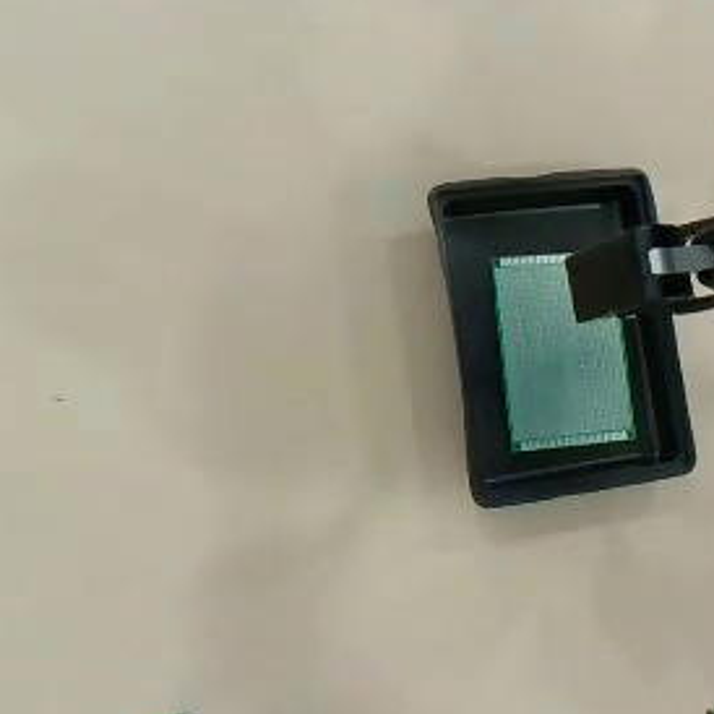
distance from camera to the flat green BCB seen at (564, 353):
57.1 cm
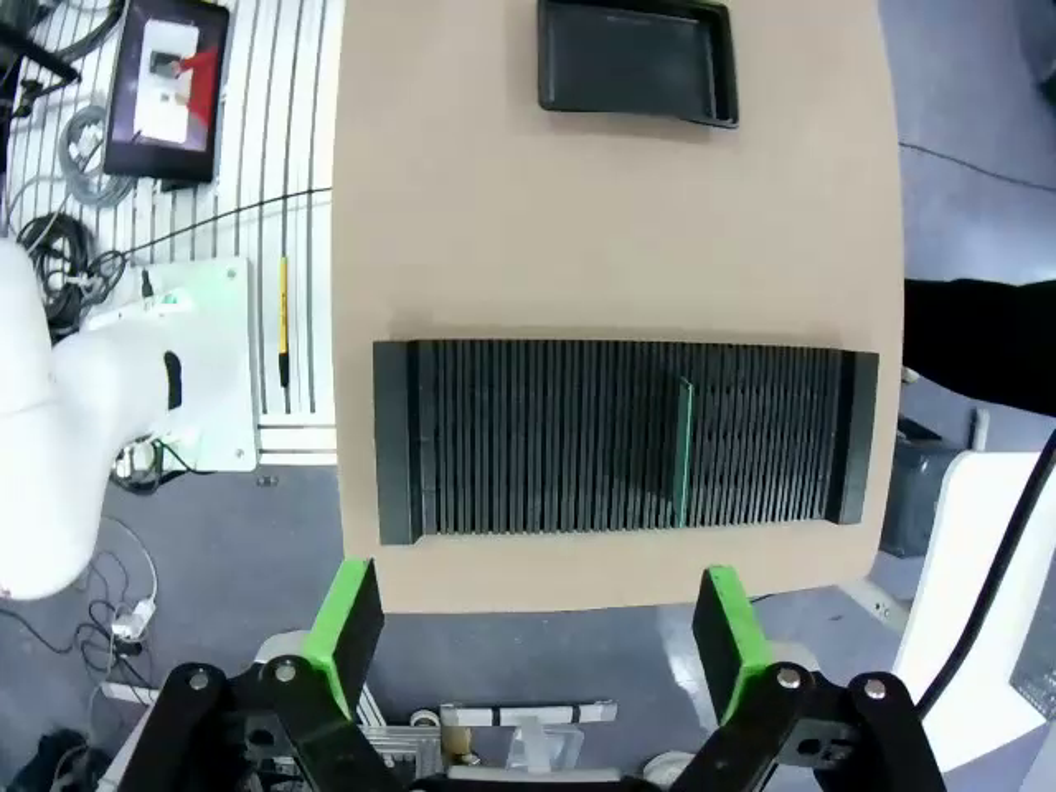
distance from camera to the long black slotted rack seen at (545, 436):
52.4 cm
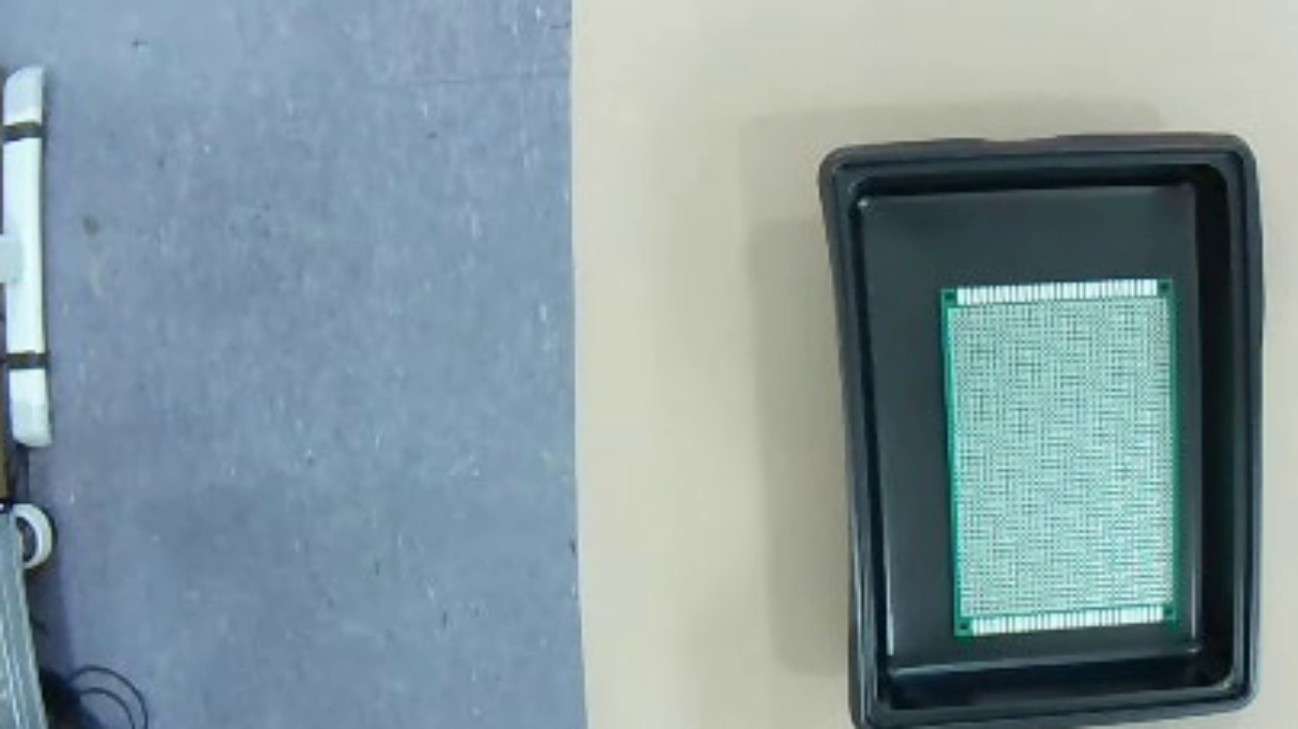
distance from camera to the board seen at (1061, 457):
38.2 cm
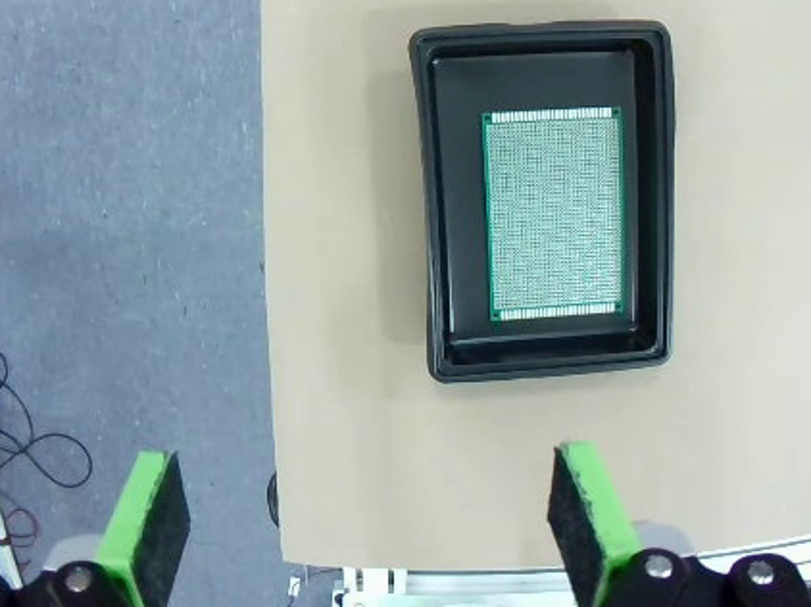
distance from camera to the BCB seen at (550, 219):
38.3 cm
